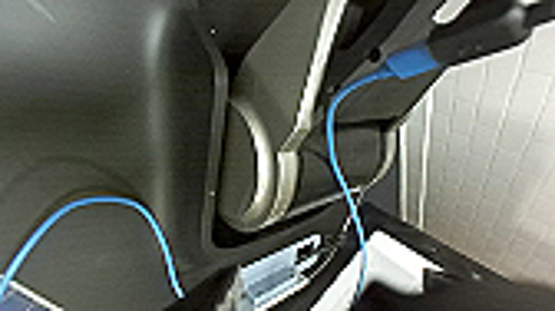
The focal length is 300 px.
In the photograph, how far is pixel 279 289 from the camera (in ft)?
1.192

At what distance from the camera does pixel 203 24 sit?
8.75 inches

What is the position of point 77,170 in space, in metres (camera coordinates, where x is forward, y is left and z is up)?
(0.209, 0.138, -0.005)

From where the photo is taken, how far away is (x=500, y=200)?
3.739ft

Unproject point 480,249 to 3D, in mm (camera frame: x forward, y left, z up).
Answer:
(1423, -999, -414)

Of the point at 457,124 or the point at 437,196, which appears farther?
the point at 437,196

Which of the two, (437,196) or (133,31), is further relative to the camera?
(437,196)

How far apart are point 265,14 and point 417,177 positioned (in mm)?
1306

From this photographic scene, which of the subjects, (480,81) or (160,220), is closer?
(160,220)

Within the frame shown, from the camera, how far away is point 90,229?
0.221 meters

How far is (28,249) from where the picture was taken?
178mm

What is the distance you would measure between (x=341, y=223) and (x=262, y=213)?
0.953 feet

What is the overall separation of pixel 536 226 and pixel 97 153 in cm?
144.1

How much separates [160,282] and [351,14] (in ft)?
0.901

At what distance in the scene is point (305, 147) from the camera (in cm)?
22.0

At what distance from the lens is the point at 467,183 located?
1201mm

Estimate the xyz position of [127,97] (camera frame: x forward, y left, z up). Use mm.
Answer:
(217, 107, 49)

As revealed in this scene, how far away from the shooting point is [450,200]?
133.8cm

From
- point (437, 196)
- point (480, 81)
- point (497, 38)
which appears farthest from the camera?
point (437, 196)

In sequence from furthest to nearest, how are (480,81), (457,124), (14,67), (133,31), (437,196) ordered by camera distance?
(437,196)
(457,124)
(480,81)
(133,31)
(14,67)

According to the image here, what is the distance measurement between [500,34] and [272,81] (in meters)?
0.128

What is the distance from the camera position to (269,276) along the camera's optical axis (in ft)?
1.236

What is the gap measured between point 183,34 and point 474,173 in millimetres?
1262
